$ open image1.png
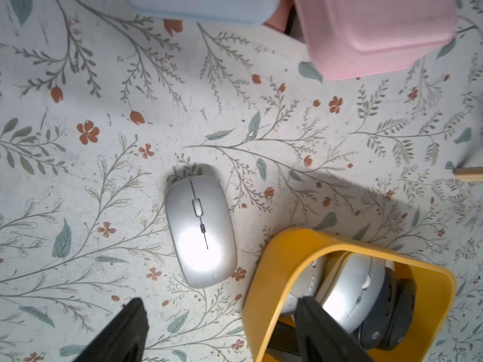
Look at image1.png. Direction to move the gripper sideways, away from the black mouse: left.
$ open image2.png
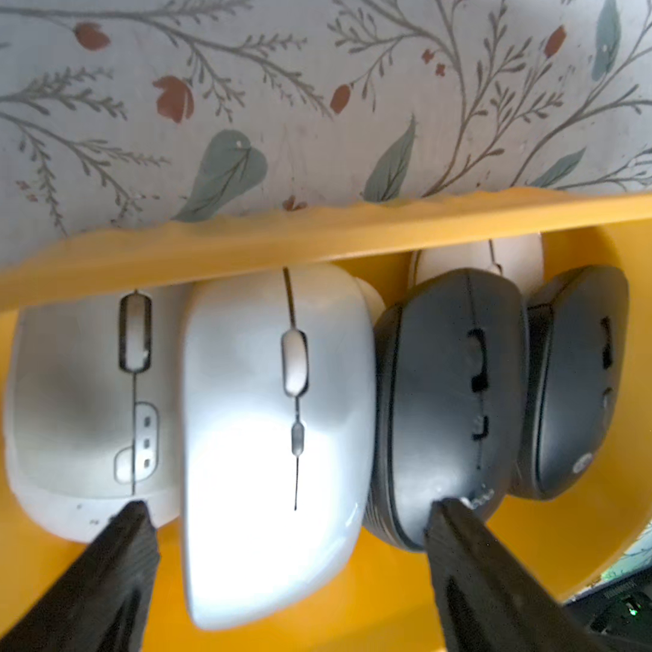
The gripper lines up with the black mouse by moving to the right.
